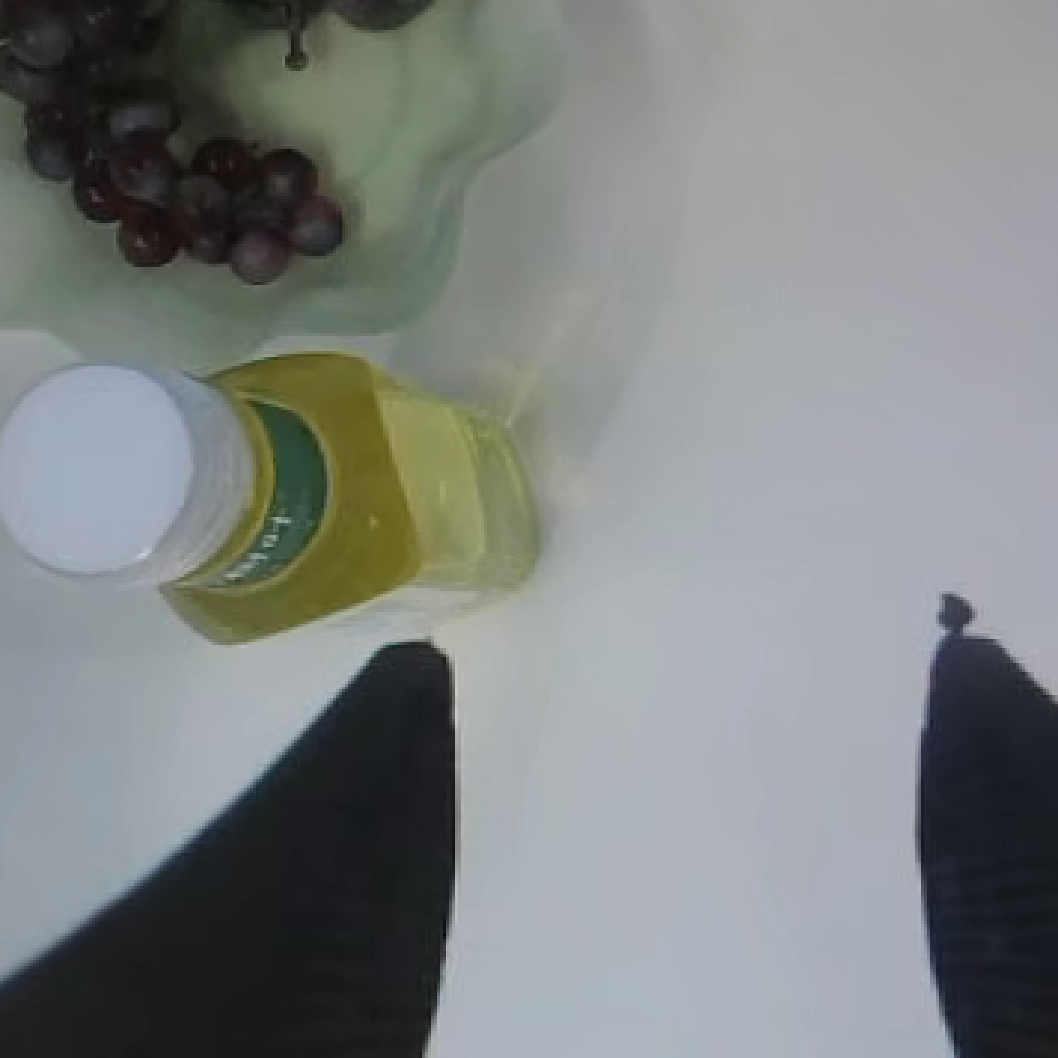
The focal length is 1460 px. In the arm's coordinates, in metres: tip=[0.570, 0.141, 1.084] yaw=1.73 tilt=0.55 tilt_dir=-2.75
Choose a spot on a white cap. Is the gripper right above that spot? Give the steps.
White cap: pixel (126, 468)
Where the gripper would land: (826, 651)
Error right in the image ~ -0.114 m
Error up in the image ~ 0.035 m
Image right, in the arm's axes = (cos(yaw), sin(yaw)) = (cos(1.73), sin(1.73)) = (-0.159, 0.987)
Image up, in the arm's axes = (-sin(yaw), cos(yaw)) = (-0.987, -0.159)
Move = error right * image right + error up * image up = -0.114 * (-0.159, 0.987) + 0.035 * (-0.987, -0.159) = (-0.016, -0.118) m
New position = tip + move = (0.570, 0.141) + (-0.016, -0.118) = (0.554, 0.023) m
Distance to move = sqrt((-0.016)**2 + (-0.118)**2) = 0.119 m
Lined up (within 0.02 m)? 0.119 >= 0.02, so no
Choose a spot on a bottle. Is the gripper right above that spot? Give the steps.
Bottle: pixel (283, 491)
Where the gripper would land: (826, 651)
Error right in the image ~ -0.101 m
Error up in the image ~ 0.033 m
Image right, in the arm's axes = (cos(yaw), sin(yaw)) = (cos(1.73), sin(1.73)) = (-0.159, 0.987)
Image up, in the arm's axes = (-sin(yaw), cos(yaw)) = (-0.987, -0.159)
Move = error right * image right + error up * image up = -0.101 * (-0.159, 0.987) + 0.033 * (-0.987, -0.159) = (-0.017, -0.105) m
New position = tip + move = (0.570, 0.141) + (-0.017, -0.105) = (0.553, 0.036) m
Distance to move = sqrt((-0.017)**2 + (-0.105)**2) = 0.106 m
Lined up (within 0.02 m)? 0.106 >= 0.02, so no
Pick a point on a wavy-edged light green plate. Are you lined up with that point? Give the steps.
Wavy-edged light green plate: pixel (408, 111)
Where the gripper would land: (826, 651)
Error right in the image ~ -0.133 m
Error up in the image ~ 0.171 m
Image right, in the arm's axes = (cos(yaw), sin(yaw)) = (cos(1.73), sin(1.73)) = (-0.159, 0.987)
Image up, in the arm's axes = (-sin(yaw), cos(yaw)) = (-0.987, -0.159)
Move = error right * image right + error up * image up = -0.133 * (-0.159, 0.987) + 0.171 * (-0.987, -0.159) = (-0.148, -0.158) m
New position = tip + move = (0.570, 0.141) + (-0.148, -0.158) = (0.422, -0.017) m
Distance to move = sqrt((-0.148)**2 + (-0.158)**2) = 0.216 m
Lined up (within 0.02 m)? 0.216 >= 0.02, so no
